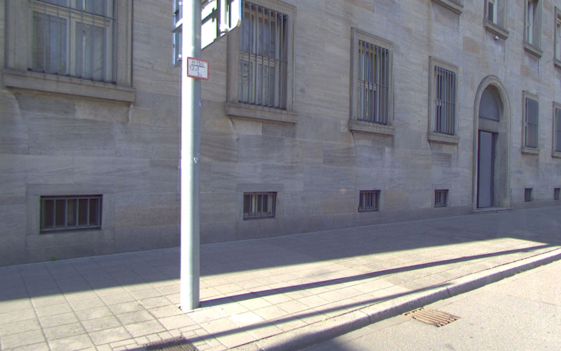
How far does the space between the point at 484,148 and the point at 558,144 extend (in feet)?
21.4

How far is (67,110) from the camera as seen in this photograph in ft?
20.3

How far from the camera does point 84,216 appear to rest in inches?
255

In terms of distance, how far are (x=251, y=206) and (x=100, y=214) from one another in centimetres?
285

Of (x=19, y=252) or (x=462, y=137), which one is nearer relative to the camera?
(x=19, y=252)

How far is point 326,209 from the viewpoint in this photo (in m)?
9.29

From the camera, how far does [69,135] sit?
621cm

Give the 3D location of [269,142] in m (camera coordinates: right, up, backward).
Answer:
(-0.20, 0.64, -8.30)

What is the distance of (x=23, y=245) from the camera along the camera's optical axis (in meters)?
5.87

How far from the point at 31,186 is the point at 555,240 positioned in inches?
397

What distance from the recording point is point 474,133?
13.3 m

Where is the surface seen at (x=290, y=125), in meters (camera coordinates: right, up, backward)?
(0.23, 1.03, -8.64)

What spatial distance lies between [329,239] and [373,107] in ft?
14.3

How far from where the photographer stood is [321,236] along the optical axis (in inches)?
326

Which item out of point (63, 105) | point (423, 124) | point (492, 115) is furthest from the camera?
point (492, 115)

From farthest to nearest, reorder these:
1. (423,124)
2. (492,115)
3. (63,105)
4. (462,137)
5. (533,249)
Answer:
(492,115), (462,137), (423,124), (533,249), (63,105)

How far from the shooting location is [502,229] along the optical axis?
9.83 metres

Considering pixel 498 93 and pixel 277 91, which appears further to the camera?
pixel 498 93

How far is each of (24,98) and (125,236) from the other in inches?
93.8

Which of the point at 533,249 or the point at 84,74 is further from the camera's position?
the point at 533,249

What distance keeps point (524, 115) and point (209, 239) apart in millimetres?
14179

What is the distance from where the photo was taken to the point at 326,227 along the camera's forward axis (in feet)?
30.4

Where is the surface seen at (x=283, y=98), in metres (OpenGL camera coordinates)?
(0.07, 1.59, -8.64)
